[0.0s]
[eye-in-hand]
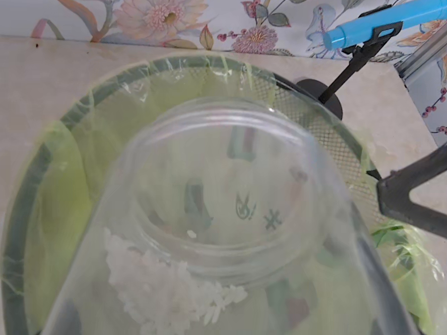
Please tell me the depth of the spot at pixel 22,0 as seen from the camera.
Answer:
approximately 43.2 centimetres
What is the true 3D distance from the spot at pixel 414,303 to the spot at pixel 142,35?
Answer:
approximately 49.3 centimetres
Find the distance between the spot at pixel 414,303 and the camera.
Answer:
approximately 20.4 centimetres
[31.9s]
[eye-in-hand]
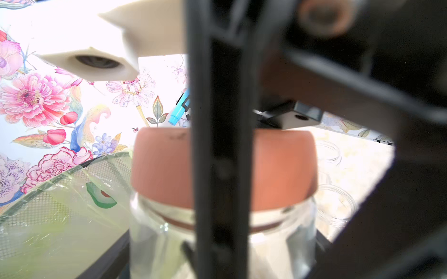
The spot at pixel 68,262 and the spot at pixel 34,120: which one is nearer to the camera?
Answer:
the spot at pixel 68,262
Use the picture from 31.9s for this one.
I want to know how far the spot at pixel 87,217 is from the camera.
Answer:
approximately 26.3 centimetres
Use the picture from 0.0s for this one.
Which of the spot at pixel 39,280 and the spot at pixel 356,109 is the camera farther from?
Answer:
the spot at pixel 356,109
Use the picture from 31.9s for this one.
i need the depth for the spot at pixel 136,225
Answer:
approximately 6.1 centimetres
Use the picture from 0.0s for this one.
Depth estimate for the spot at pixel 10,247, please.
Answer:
approximately 15.0 centimetres
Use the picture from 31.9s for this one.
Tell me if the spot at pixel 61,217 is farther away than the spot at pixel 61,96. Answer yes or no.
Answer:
no
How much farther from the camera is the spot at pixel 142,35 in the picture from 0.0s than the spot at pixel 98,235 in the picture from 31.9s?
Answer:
26.1 centimetres
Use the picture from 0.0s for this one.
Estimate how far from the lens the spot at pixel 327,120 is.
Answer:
approximately 24.8 centimetres
